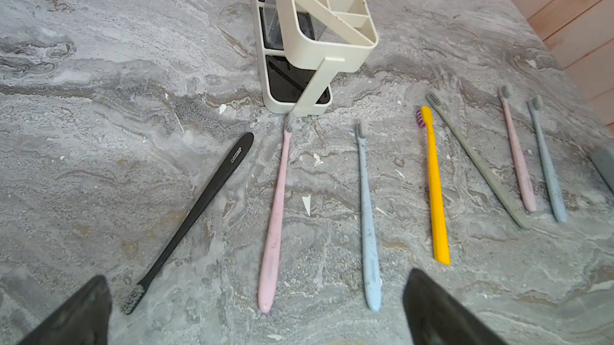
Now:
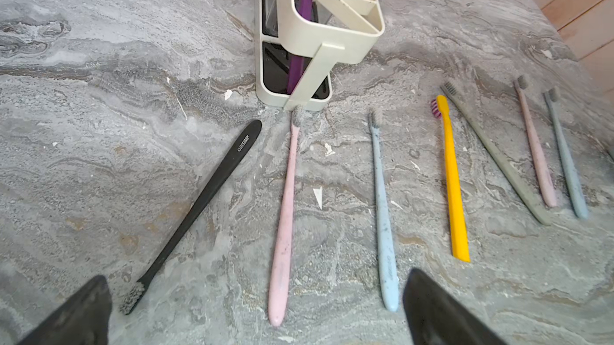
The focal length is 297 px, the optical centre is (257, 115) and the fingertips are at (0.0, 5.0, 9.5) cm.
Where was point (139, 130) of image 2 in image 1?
[139, 144]
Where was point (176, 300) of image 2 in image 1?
[173, 301]
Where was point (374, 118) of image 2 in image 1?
[361, 129]
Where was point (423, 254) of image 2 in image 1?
[406, 258]
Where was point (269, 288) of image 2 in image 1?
[259, 290]
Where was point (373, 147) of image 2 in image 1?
[360, 157]
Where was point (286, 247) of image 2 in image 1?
[275, 243]
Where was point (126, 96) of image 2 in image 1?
[128, 112]
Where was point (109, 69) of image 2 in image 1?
[112, 87]
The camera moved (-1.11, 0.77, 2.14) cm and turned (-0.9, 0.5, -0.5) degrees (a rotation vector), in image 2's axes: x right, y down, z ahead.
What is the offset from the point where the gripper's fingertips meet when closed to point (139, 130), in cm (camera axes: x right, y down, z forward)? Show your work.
In image 1: (139, 144)
Lens distortion: small
Without the rotation = (139, 144) rotated by (0.9, -0.5, 0.5) degrees = (136, 138)
Parallax in y = 138 - 130 = 8 px, too small to triangulate
Depth by eye ≈ 27.2 cm
Right of the camera = (x - centre x) × depth / focal length = (139 - 257) × 27.2 / 297 = -10.8 cm
Down from the camera = (y - centre y) × depth / focal length = (130 - 115) × 27.2 / 297 = 1.4 cm
Offset = (right, down, depth) - fingertips = (-10.8, 1.4, 27.2) - (0.0, 5.0, 9.5) = (-10.8, -3.6, 17.7) cm
Between the fingers? no
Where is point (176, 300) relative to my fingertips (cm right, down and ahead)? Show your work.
In image 1: (173, 301)
Lens distortion: small
Without the rotation = (173, 301) rotated by (0.9, -0.5, 0.5) degrees = (169, 294)
Parallax in x = 169 - 176 = -7 px, too small to triangulate
Depth by eye ≈ 22.1 cm
Right of the camera ≈ -6.0 cm
Down from the camera ≈ 12.9 cm
Offset = (right, down, depth) - fingertips = (-6.0, 12.9, 22.1) - (0.0, 5.0, 9.5) = (-6.0, 7.9, 12.6) cm
Between the fingers? no
